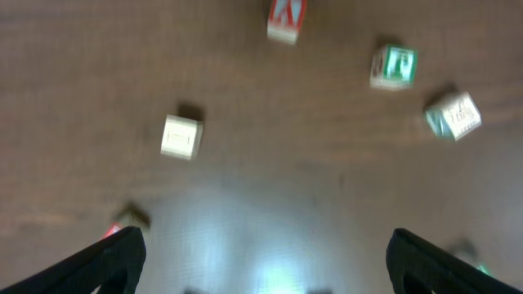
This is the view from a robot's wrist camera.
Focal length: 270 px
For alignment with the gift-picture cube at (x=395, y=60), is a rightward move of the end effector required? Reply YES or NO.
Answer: YES
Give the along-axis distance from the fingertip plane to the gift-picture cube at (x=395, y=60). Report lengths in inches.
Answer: 7.3
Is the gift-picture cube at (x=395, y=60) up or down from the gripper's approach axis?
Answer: up
